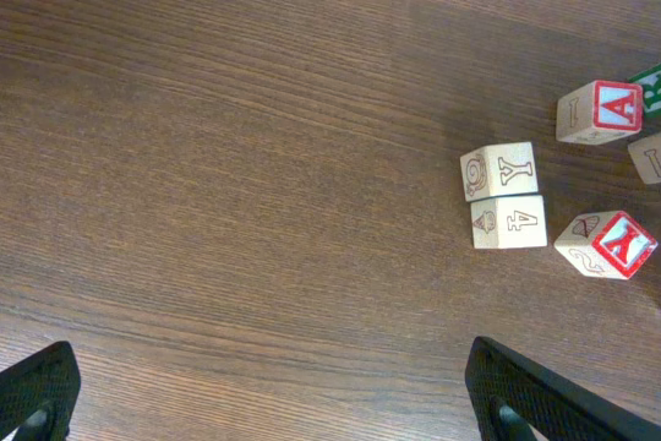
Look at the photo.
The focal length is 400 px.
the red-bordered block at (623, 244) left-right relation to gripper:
right
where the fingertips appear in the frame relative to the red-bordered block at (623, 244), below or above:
below
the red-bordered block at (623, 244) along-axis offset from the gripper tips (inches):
5
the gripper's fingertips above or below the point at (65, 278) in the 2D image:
below
